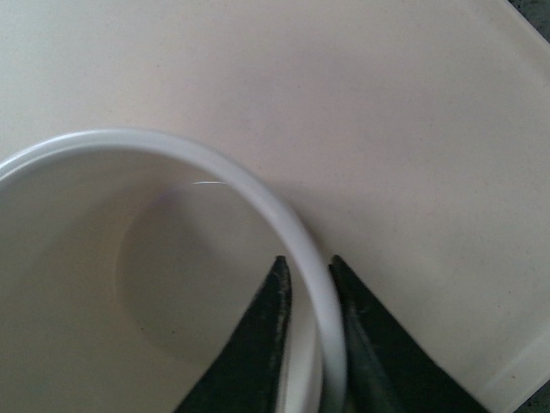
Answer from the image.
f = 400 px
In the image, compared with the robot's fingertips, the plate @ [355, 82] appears higher.
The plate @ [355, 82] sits 101 mm from the gripper's fingertips.
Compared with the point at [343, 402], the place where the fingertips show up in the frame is higher.
